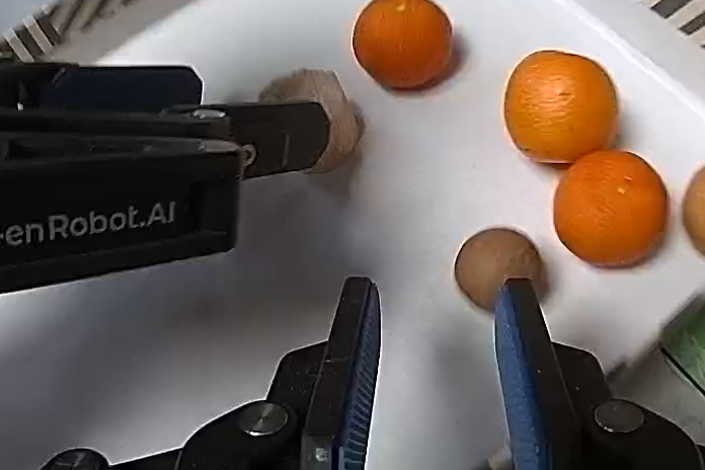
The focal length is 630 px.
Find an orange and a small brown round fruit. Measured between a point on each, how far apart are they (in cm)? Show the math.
Orange: at (610, 210), depth ≈ 15.1 cm
Small brown round fruit: at (497, 255), depth ≈ 15.5 cm
Gap across the image ≈ 3.0 cm
Depth gap = 15.5 − 15.1 = 0.4 cm
Total distance = √(gap across the image² + depth gap²) = √(3.0² + 0.4²) = 3.0 cm
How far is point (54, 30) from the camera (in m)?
0.222
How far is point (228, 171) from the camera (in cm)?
10.2
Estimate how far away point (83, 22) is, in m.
0.228
